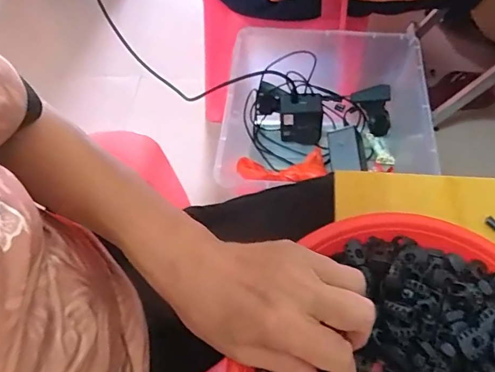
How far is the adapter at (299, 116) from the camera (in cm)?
72.7
